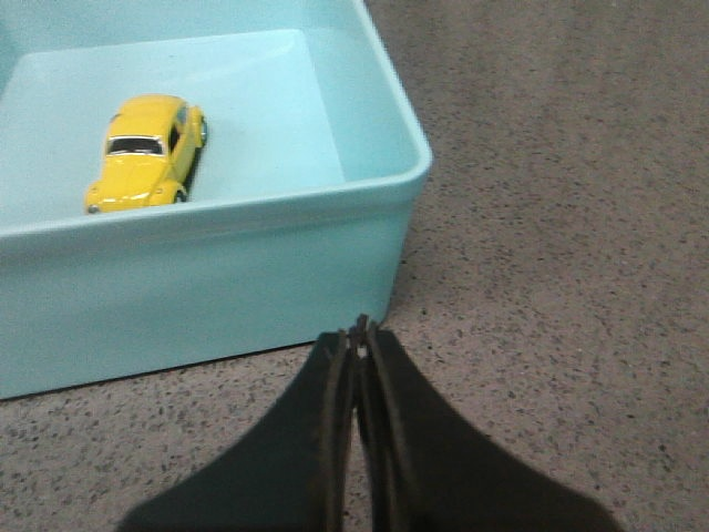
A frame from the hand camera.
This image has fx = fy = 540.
From the camera's point of view, how much farther is the yellow beetle at (x=145, y=154) than the open blue box at (x=232, y=272)?
A) 626 mm
B) 96 mm
C) 179 mm
D) 334 mm
B
For this image, determine the depth of the point at (x=428, y=450).
A) 136 mm
B) 257 mm
C) 485 mm
D) 72 mm
D
Distance of the point at (x=47, y=172) from the lens?
A) 332 mm
B) 173 mm
A
